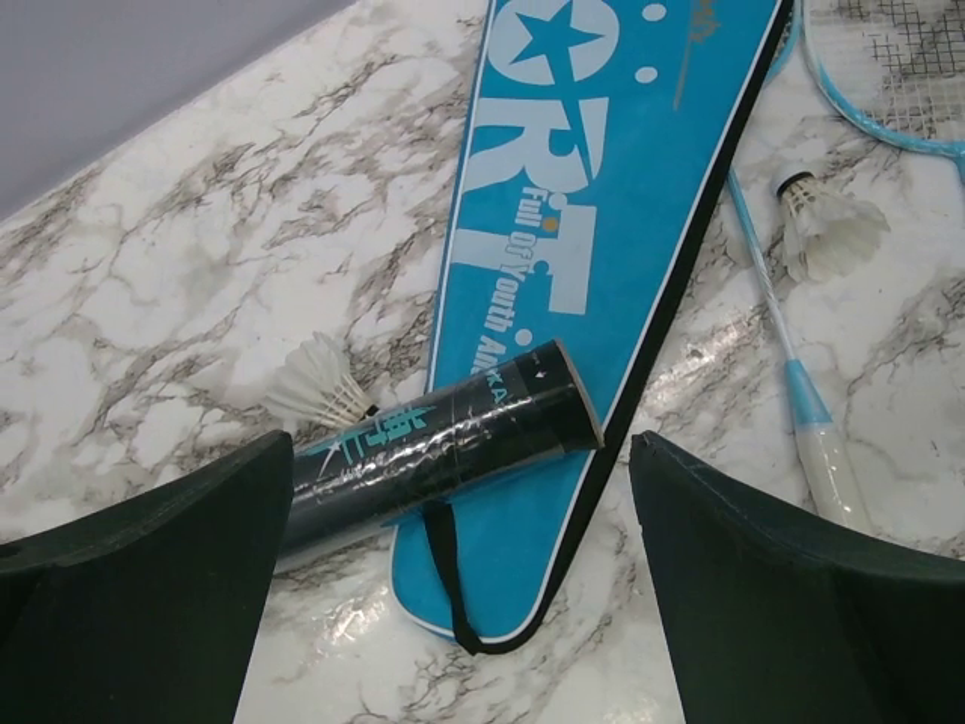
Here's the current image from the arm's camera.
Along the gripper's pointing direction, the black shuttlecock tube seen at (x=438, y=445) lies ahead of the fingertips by 9.4 centimeters.
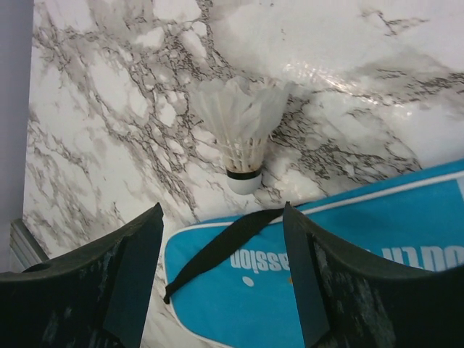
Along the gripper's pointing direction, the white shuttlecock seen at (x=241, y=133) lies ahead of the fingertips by 5.4 centimeters.
